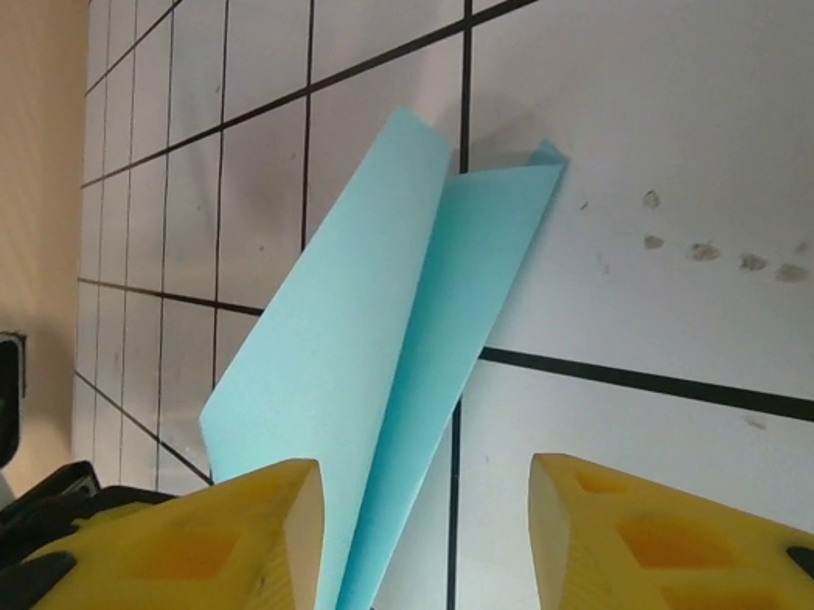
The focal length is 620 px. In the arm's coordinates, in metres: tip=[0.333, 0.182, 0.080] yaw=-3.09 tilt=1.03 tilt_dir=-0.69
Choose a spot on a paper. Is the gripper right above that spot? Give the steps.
Paper: pixel (350, 373)
Going straight down, the gripper lands at: (664, 443)
Offset right in the image: about -0.060 m
Offset up in the image: about 0.017 m
Image right, in the arm's axes = (cos(yaw), sin(yaw)) = (cos(-3.09), sin(-3.09)) = (-0.999, -0.052)
Image up, in the arm's axes = (-sin(yaw), cos(yaw)) = (0.052, -0.999)
Move = offset right * image right + offset up * image up = -0.060 * (-0.999, -0.052) + 0.017 * (0.052, -0.999) = (0.061, -0.014) m
Target = tip + move = (0.333, 0.182) + (0.061, -0.014) = (0.394, 0.168) m
Length of the move = sqrt(0.061^2 + (-0.014)^2) = 0.063 m
Lined up (within 0.02 m)? 0.063 >= 0.02, so no
